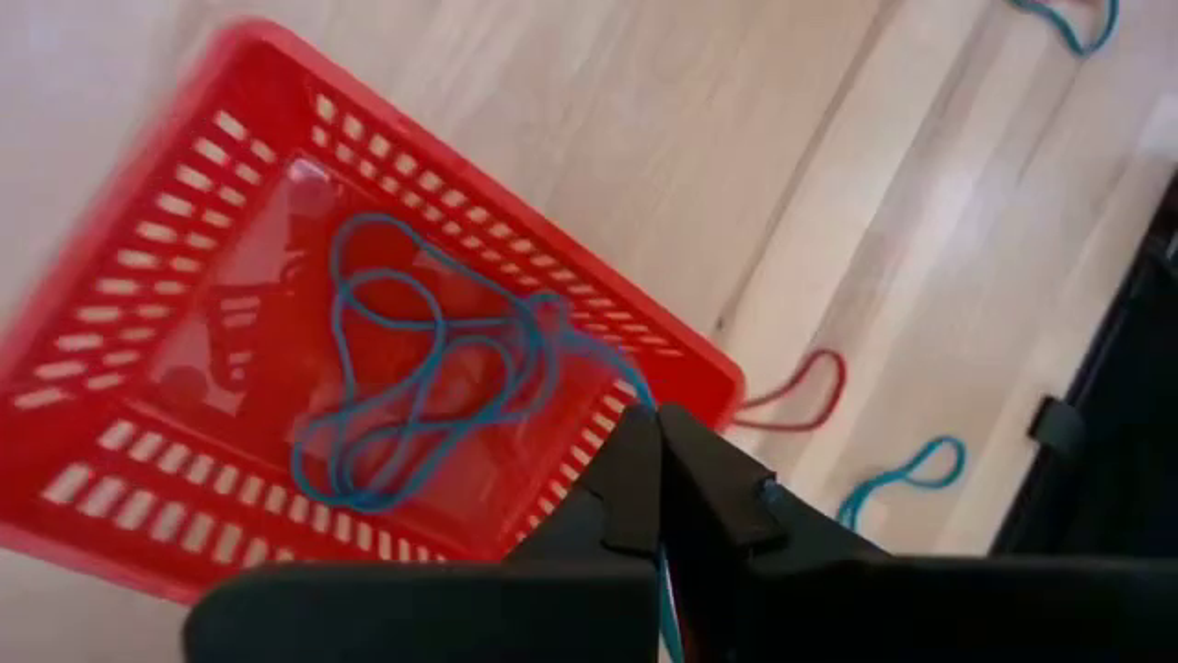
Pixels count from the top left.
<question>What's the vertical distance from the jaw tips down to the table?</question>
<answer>0.101 m.</answer>
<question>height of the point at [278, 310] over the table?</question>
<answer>0.000 m.</answer>
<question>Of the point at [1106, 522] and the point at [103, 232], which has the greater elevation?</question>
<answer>The point at [103, 232].</answer>
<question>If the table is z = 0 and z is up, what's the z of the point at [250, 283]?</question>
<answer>0.000 m.</answer>
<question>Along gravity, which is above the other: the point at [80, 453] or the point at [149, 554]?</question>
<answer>The point at [149, 554].</answer>
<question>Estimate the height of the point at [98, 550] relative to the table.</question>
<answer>0.048 m.</answer>
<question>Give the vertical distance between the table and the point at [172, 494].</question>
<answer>0.023 m.</answer>
